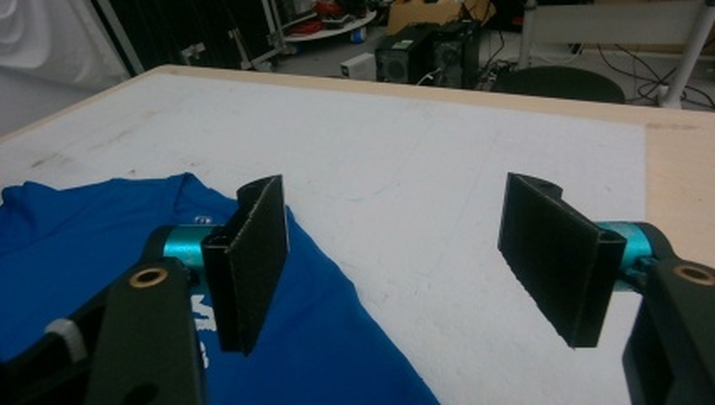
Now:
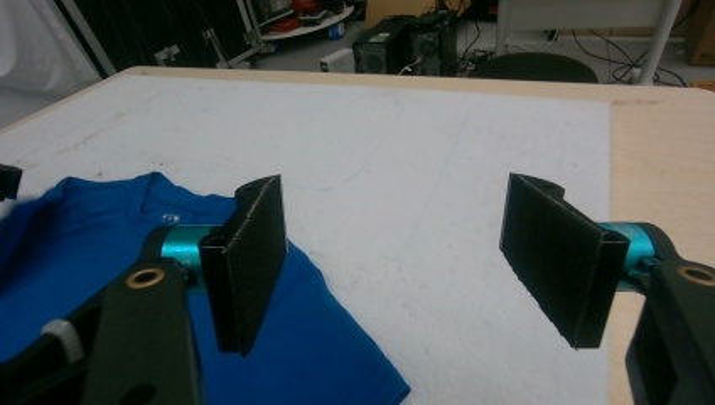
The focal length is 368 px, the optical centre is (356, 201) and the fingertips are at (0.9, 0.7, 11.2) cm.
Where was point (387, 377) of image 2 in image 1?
[418, 394]
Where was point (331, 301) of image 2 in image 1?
[362, 314]
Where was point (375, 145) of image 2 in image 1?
[404, 158]
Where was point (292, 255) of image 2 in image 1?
[322, 265]
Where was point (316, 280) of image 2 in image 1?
[347, 292]
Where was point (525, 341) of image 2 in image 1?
[558, 368]
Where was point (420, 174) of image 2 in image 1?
[451, 190]
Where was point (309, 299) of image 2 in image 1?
[340, 311]
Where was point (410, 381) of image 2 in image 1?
[442, 401]
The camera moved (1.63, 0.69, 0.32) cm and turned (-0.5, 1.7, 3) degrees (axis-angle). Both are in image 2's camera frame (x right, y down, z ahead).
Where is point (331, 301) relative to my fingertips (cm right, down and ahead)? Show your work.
In image 1: (362, 314)
Lens distortion: small
With the camera's turn undone = (362, 314) rotated by (0.5, -1.7, -3) degrees = (357, 310)
Disparity in x = 357 - 331 = 26 px
Pixels from centre = 357 - 356 = 1 px
Depth = (focal length × move right - pixels from centre × move ahead) / disparity = (368 × 1.63 - 1 × 0.32) / 26 = (599.84 - 0.32) / 26 = 599.52 / 26 = 23.1 cm
Right of the camera = (x - centre x) × depth / focal length = (331 - 356) × 23.1 / 368 = -1.6 cm
Down from the camera = (y - centre y) × depth / focal length = (301 - 201) × 23.1 / 368 = 6.3 cm
Offset = (right, down, depth) - fingertips = (-1.6, 6.3, 23.1) - (0.9, 0.7, 11.2) = (-2.5, 5.6, 11.9) cm
Would the fingertips close on that exact spot? no
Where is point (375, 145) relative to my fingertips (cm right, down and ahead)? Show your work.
In image 1: (404, 158)
Lens distortion: small
With the camera's turn undone = (404, 158) rotated by (0.5, -1.7, -3) degrees = (391, 153)
Disparity in x = 391 - 375 = 16 px
Pixels from centre = 391 - 356 = 35 px
Depth = (focal length × move right - pixels from centre × move ahead) / disparity = (368 × 1.63 - 35 × 0.32) / 16 = (599.84 - 11.2) / 16 = 588.64 / 16 = 36.8 cm
Right of the camera = (x - centre x) × depth / focal length = (375 - 356) × 36.8 / 368 = 1.9 cm
Down from the camera = (y - centre y) × depth / focal length = (145 - 201) × 36.8 / 368 = -5.6 cm
Offset = (right, down, depth) - fingertips = (1.9, -5.6, 36.8) - (0.9, 0.7, 11.2) = (1.0, -6.3, 25.6) cm
Would the fingertips close on that exact spot? no
